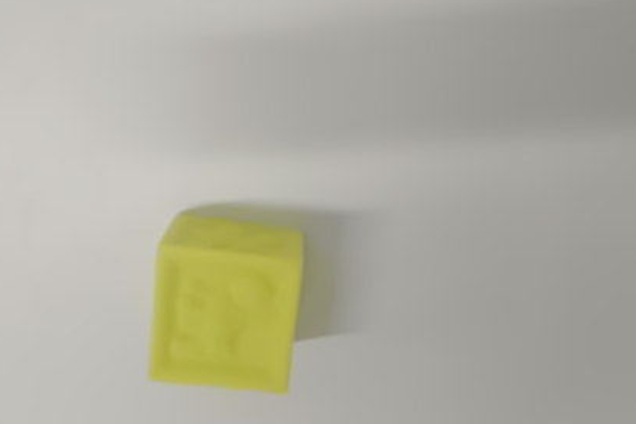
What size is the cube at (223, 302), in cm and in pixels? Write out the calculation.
True span ≈ 5.3 cm
Edge pixels: (155, 296), (297, 309)
Apparent span = √((297 - 155)² + (309 - 296)²) = 143 px
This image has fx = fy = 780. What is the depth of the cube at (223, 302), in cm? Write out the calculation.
Depth = focal length · true span / apparent span = 780 · 5.3 / 143 = 28.9 cm
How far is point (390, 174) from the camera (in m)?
0.328
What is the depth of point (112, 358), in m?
0.350
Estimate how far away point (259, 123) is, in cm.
32.2
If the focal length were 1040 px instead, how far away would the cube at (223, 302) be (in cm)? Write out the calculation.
Depth = focal length · true span / apparent span = 1040 · 5.3 / 143 = 38.5 cm
